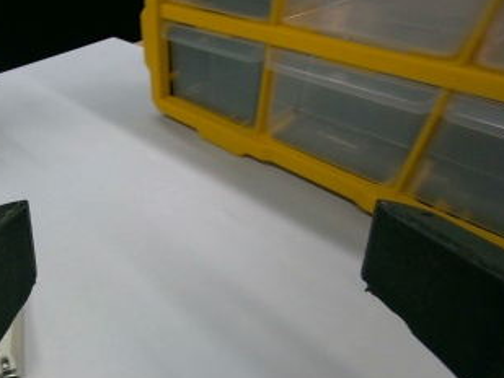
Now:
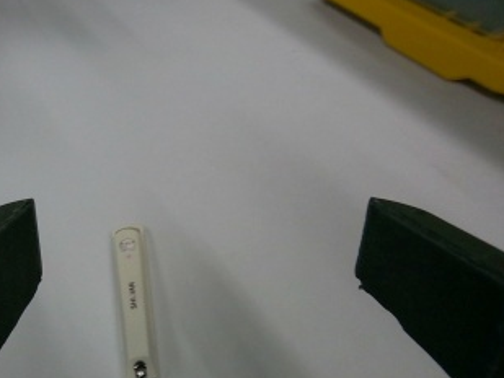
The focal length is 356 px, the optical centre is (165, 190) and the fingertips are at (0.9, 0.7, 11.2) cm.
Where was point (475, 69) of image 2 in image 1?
[247, 148]
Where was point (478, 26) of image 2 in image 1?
[246, 124]
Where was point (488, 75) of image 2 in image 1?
[254, 151]
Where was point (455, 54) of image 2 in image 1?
[236, 140]
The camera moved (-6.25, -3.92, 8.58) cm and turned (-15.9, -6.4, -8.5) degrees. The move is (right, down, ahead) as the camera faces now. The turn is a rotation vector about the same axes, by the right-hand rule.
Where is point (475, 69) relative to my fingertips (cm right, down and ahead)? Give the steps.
In image 1: (247, 148)
Lens distortion: small
Corrected for the turn = (247, 148) rotated by (15.9, 6.4, 8.5) degrees = (312, 56)
Disparity in x = 312 - 475 = -163 px
Pixels from centre = 312 - 165 = 147 px
Depth = (focal length · move right - pixels from centre · move ahead) / disparity = (356 · (-6.25) - 147 · 8.58) / (-163) = (-2225 - 1261.26) / (-163) = -3486.26 / (-163) = 21.4 cm
Right of the camera ≈ 18.8 cm
Down from the camera ≈ -7.3 cm
From the fingertips = (right, down, depth) - fingertips = (18.8, -7.3, 21.4) - (0.9, 0.7, 11.2) = (17.9, -8.0, 10.2) cm
Between the fingers? no
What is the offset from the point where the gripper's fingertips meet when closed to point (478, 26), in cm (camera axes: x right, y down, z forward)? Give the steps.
In image 1: (246, 124)
Lens distortion: small
Corrected for the turn = (246, 124) rotated by (15.9, 6.4, 8.5) degrees = (317, 27)
Disparity in x = 317 - 478 = -161 px
Pixels from centre = 317 - 165 = 152 px
Depth = (focal length · move right - pixels from centre · move ahead) / disparity = (356 · (-6.25) - 152 · 8.58) / (-161) = (-2225 - 1304.16) / (-161) = -3529.16 / (-161) = 21.9 cm
Right of the camera ≈ 19.4 cm
Down from the camera ≈ -10.2 cm
From the fingertips = (right, down, depth) - fingertips = (19.4, -10.2, 21.9) - (0.9, 0.7, 11.2) = (18.5, -10.9, 10.7) cm
Between the fingers? no
